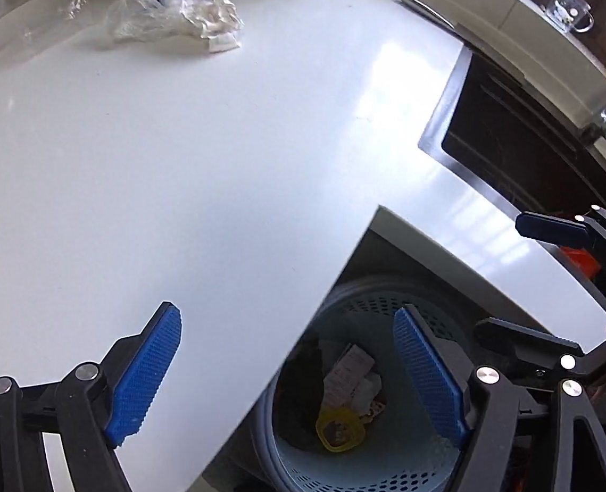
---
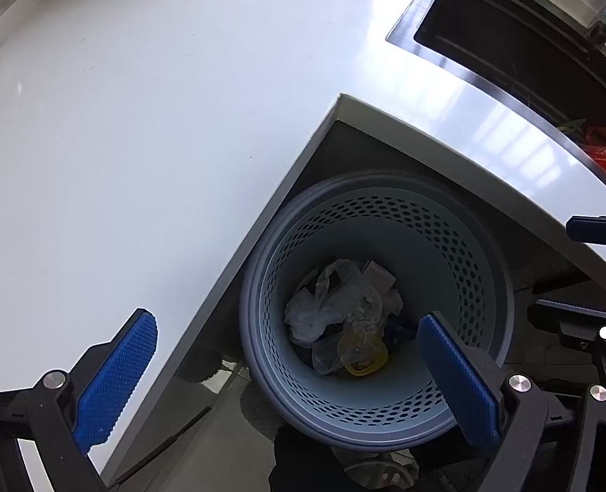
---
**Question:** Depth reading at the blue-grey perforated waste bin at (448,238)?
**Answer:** Depth: 0.348 metres.

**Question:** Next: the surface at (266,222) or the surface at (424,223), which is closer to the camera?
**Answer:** The surface at (266,222), by the look of it.

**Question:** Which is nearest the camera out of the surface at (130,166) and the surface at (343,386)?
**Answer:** the surface at (130,166)

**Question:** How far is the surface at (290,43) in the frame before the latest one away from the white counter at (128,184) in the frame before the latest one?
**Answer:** 0.266 metres or so.

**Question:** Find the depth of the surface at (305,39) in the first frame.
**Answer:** Close to 0.357 metres.

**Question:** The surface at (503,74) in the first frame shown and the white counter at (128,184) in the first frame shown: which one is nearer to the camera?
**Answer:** the white counter at (128,184) in the first frame shown

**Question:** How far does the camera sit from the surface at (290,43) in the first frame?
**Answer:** Approximately 0.347 metres.

